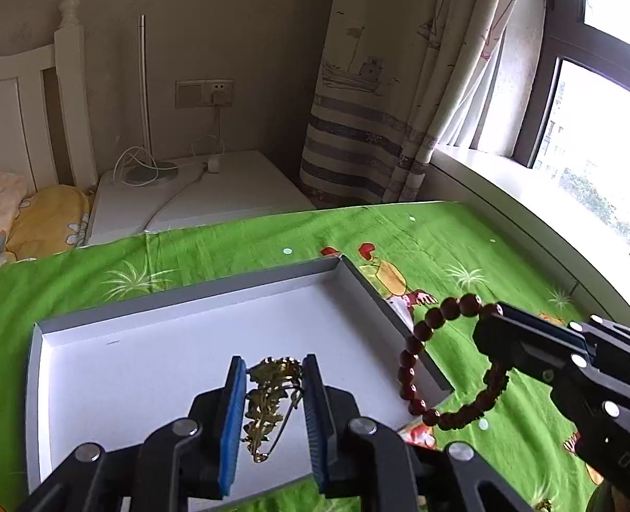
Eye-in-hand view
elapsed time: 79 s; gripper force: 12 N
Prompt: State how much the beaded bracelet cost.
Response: Can't tell from the photo

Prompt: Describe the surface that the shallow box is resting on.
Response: A green patterned cloth

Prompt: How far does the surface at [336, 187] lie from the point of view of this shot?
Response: 81.8 cm.

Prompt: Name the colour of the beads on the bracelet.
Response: Dark reddish brown

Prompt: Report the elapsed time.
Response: 79 s

